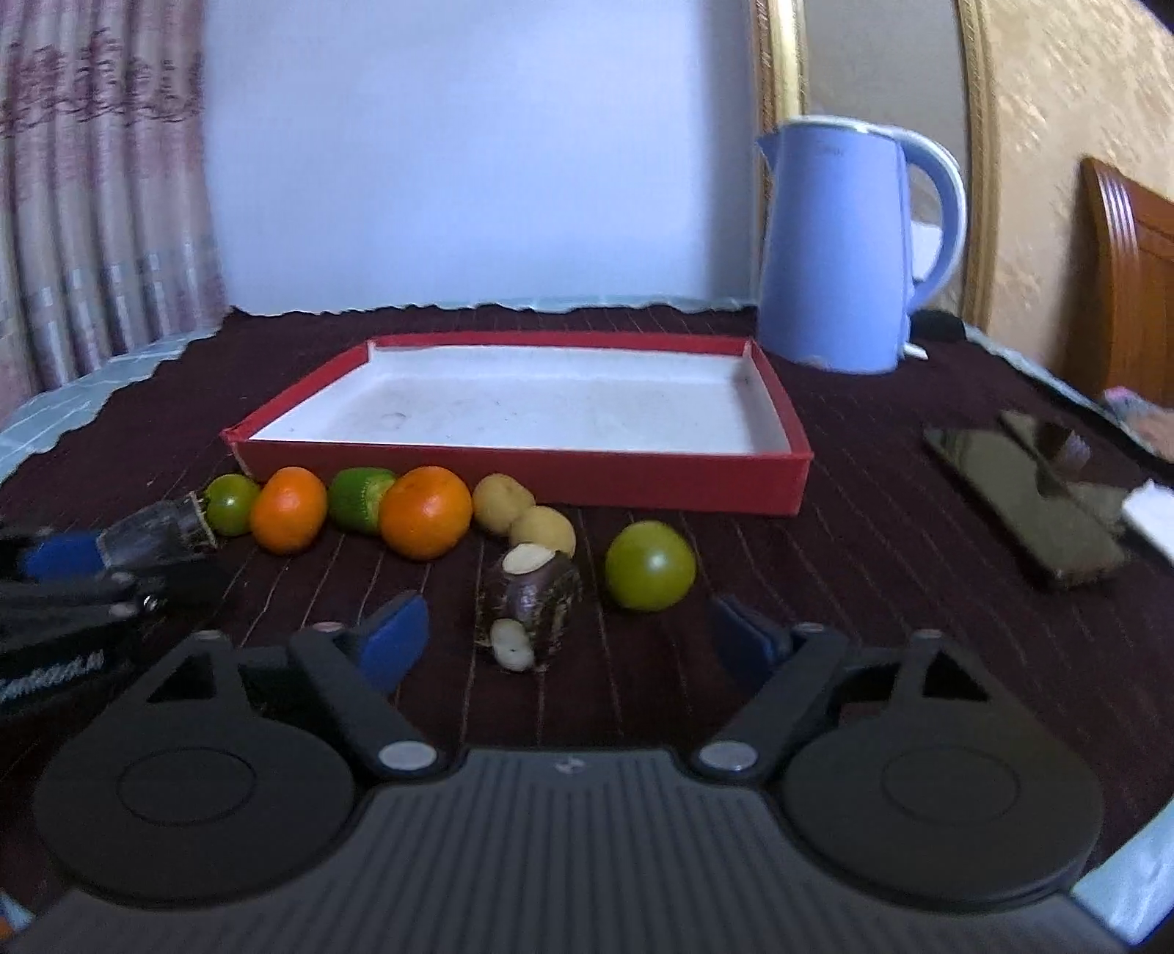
(1) If a visual-servo error is the light blue electric kettle at (845, 243)'s pixel position minus the green round fruit at (649, 563)'s, does the x part of that error point right or left? Return JSON.
Solution: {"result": "right"}
(2) Is the light blue electric kettle at (845, 243) lost if only the right half of the frame is kept? Return JSON.
Solution: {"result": "no"}
(3) For a time-of-flight sensor at the lens, would the green round fruit at (649, 563) or the light blue electric kettle at (845, 243) return its echo earlier? Answer the light blue electric kettle at (845, 243) or the green round fruit at (649, 563). Return JSON.
Solution: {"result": "the green round fruit"}
(4) If the photo were rotated 90 degrees clockwise, which would be further left: the light blue electric kettle at (845, 243) or the dark phone at (1029, 503)? Return JSON.
Solution: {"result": "the dark phone"}
(5) If you rotated the image a half turn, which side of the dark phone at (1029, 503) would the green round fruit at (649, 563) be on, right or left? Return JSON.
Solution: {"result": "right"}
